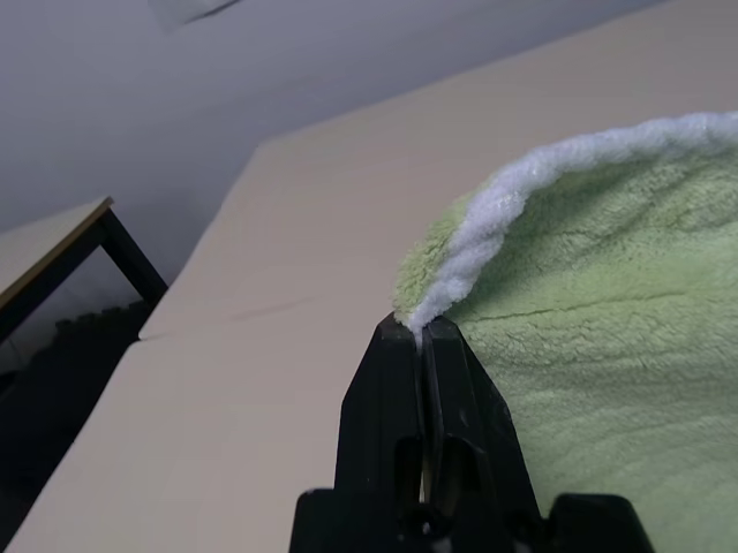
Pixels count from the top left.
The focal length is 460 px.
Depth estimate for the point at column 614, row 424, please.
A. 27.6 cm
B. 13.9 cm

B

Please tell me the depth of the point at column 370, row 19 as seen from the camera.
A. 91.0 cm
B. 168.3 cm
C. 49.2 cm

A

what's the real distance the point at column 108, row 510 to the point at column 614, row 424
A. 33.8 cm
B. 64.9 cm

A

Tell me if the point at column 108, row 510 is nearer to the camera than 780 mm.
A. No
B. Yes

B

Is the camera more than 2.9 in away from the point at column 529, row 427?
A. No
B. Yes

B

